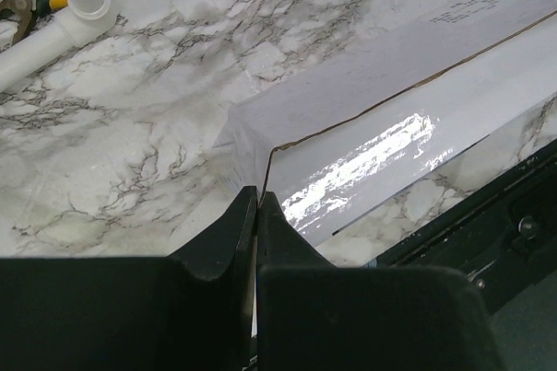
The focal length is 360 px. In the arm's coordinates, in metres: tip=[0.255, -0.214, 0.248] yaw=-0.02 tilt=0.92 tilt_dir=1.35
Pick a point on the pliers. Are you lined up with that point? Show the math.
Pliers: at (17, 3)
Spot straight below the gripper: (210, 178)
Gap right in the image ≈ -0.174 m
Gap up in the image ≈ 0.160 m
Image right, in the arm's axes = (cos(yaw), sin(yaw)) = (cos(-0.02), sin(-0.02)) = (1.000, -0.020)
Image up, in the arm's axes = (-sin(yaw), cos(yaw)) = (0.020, 1.000)
Move = gap right × image right + gap up × image up = -0.174 × (1.000, -0.020) + 0.160 × (0.020, 1.000) = (-0.171, 0.163) m
New position = tip + move = (0.255, -0.214) + (-0.171, 0.163) = (0.084, -0.051) m
Distance to move = √((-0.171)² + 0.163²) = 0.236 m
Lined up (within 0.02 m)? 0.236 ≥ 0.02, so no
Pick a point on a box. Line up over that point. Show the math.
Box: at (345, 133)
Spot straight below the gripper: (210, 178)
Gap right in the image ≈ 0.049 m
Gap up in the image ≈ 0.030 m
Image right, in the arm's axes = (cos(yaw), sin(yaw)) = (cos(-0.02), sin(-0.02)) = (1.000, -0.020)
Image up, in the arm's axes = (-sin(yaw), cos(yaw)) = (0.020, 1.000)
Move = gap right × image right + gap up × image up = 0.049 × (1.000, -0.020) + 0.030 × (0.020, 1.000) = (0.050, 0.029) m
New position = tip + move = (0.255, -0.214) + (0.050, 0.029) = (0.305, -0.185) m
Distance to move = √(0.050² + 0.029²) = 0.058 m
Lined up before the move (within 0.02 m)? 0.058 ≥ 0.02, so no
